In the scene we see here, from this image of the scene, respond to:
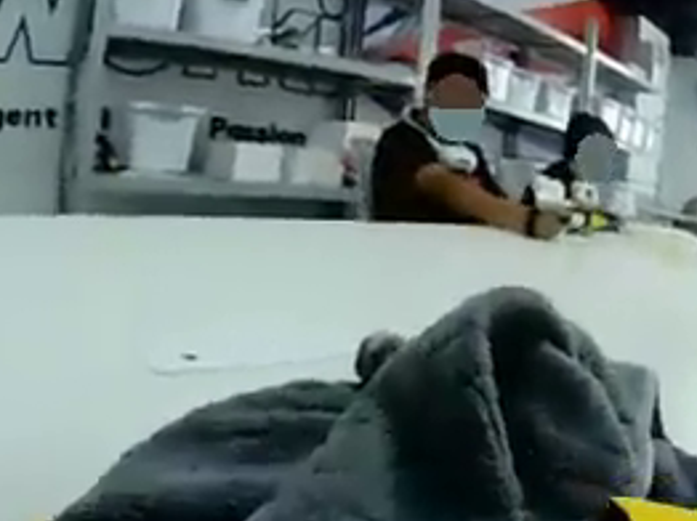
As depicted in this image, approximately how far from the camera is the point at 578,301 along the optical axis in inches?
28.23

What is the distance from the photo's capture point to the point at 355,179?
2.556 meters

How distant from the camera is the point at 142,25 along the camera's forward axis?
5.999 feet

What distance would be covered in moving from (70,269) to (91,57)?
1471 mm

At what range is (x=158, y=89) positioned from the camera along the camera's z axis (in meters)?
2.488

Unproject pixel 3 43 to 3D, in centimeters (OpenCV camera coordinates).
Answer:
(-147.6, -96.3, 199.3)

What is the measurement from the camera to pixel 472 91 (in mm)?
1751

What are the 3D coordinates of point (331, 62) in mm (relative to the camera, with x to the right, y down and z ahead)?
(-59, -829, 2261)

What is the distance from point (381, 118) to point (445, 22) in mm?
857

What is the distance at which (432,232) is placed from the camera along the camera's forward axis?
1162mm

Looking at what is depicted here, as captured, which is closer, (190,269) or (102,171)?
(190,269)

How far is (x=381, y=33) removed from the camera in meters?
3.158

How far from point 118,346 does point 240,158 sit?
198.2cm

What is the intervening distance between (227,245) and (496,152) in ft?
11.405

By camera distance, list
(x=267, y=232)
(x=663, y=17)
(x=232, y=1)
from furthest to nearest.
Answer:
1. (x=663, y=17)
2. (x=232, y=1)
3. (x=267, y=232)

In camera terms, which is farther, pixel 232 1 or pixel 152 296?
pixel 232 1

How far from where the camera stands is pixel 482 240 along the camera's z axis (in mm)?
1158

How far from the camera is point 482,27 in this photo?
343.5 cm

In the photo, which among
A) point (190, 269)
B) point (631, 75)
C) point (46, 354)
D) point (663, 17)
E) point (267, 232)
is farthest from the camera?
point (663, 17)

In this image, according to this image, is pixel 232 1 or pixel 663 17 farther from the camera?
pixel 663 17

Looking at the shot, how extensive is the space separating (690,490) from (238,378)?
0.927 ft

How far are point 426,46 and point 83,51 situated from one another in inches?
62.37

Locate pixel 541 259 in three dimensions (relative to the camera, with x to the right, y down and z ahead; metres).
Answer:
(0.367, -0.003, 1.027)
